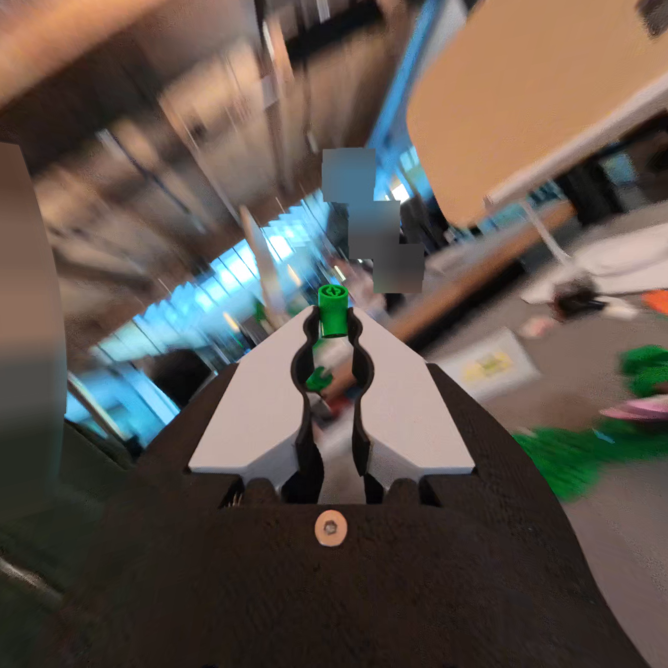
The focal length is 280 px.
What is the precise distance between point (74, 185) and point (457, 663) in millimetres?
4309

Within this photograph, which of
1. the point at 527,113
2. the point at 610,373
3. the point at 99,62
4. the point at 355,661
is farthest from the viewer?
the point at 99,62

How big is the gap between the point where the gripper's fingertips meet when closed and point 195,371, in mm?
201

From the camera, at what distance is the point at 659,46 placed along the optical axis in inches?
10.33

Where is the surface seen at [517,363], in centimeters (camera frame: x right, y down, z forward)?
(21.0, 3.3, 32.1)

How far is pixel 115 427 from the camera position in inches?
196.02

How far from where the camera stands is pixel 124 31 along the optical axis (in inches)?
64.02

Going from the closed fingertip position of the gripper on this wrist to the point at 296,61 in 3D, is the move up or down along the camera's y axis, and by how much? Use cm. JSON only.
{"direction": "up", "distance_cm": 54.1}

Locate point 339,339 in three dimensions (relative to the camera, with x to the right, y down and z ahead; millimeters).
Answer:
(14, 14, 744)

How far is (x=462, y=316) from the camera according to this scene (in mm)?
572

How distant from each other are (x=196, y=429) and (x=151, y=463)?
0.037 ft

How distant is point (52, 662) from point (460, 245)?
106.8 centimetres

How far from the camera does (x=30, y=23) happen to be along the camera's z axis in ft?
4.719

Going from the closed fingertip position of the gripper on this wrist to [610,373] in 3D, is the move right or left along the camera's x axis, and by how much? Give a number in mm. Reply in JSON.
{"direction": "right", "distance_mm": 229}

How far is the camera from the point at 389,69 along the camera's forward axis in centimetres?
463.4

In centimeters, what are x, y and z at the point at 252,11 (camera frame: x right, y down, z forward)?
(-53.9, -213.9, 185.8)

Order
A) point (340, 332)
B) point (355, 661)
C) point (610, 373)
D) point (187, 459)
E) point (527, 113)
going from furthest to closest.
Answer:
1. point (527, 113)
2. point (610, 373)
3. point (340, 332)
4. point (187, 459)
5. point (355, 661)

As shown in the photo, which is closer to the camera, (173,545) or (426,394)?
(173,545)

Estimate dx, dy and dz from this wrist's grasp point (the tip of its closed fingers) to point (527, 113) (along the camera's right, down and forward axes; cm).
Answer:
(24.1, -26.1, 19.6)

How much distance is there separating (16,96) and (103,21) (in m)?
0.652

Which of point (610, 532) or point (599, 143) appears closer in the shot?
point (610, 532)

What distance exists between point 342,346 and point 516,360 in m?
0.378

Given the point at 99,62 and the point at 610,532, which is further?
the point at 99,62

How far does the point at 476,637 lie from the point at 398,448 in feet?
0.107

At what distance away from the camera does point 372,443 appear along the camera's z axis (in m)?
0.070

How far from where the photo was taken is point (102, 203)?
336.3 centimetres

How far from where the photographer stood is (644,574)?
128 millimetres
